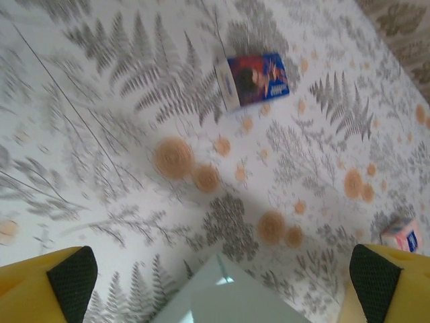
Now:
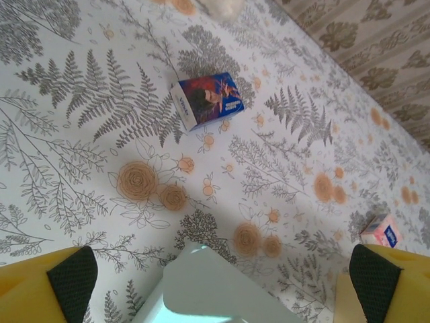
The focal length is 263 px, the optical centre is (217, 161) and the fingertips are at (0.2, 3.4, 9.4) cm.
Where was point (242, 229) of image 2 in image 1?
[267, 216]
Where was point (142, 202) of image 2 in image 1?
[175, 181]
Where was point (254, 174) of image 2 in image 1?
[287, 163]
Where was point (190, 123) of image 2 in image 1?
[233, 104]
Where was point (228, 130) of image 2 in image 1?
[267, 114]
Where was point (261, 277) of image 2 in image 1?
[279, 266]
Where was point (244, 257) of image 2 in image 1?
[266, 245]
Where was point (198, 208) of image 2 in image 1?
[229, 192]
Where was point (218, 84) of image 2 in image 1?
[266, 65]
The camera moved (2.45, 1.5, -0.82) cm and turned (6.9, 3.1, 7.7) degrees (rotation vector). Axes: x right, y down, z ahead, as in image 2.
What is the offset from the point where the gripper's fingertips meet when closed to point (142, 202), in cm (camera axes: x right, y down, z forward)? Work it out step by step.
Match in image 1: (175, 181)
Lens distortion: small
Without the rotation = (175, 181) rotated by (-6.9, -3.1, -7.7) degrees = (165, 220)
Shift in x = 165 − 142 = 23 px
Pixels from centre = 165 − 217 = -52 px
Depth = (focal length × move right − pixels from centre × move ahead) ÷ shift = (263 × 2.45 − (-52) × (-0.82)) ÷ 23 = (644.35 − 42.64) ÷ 23 = 601.71 ÷ 23 = 26.2 cm
Right of the camera = (x − centre x) × depth ÷ focal length = (142 − 217) × 26.2 ÷ 263 = -7.5 cm
Down from the camera = (y − centre y) × depth ÷ focal length = (202 − 161) × 26.2 ÷ 263 = 4.1 cm
Offset = (right, down, depth) − fingertips = (-7.5, 4.1, 26.2) − (0.2, 3.4, 9.4) = (-7.7, 0.7, 16.8) cm
Would the fingertips close on that exact spot? no
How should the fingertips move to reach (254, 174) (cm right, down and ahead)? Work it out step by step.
Match in image 1: (287, 163)
Lens distortion: small
Without the rotation = (287, 163) rotated by (-6.9, -3.1, -7.7) degrees = (274, 186)
Shift in x = 274 − 254 = 20 px
Pixels from centre = 274 − 217 = 57 px
Depth = (focal length × move right − pixels from centre × move ahead) ÷ shift = (263 × 2.45 − 57 × (-0.82)) ÷ 20 = (644.35 − (-46.74)) ÷ 20 = 691.09 ÷ 20 = 34.6 cm
Right of the camera = (x − centre x) × depth ÷ focal length = (254 − 217) × 34.6 ÷ 263 = 4.9 cm
Down from the camera = (y − centre y) × depth ÷ focal length = (174 − 161) × 34.6 ÷ 263 = 1.7 cm
Offset = (right, down, depth) − fingertips = (4.9, 1.7, 34.6) − (0.2, 3.4, 9.4) = (4.7, -1.7, 25.2) cm
Would the fingertips close on that exact spot? no
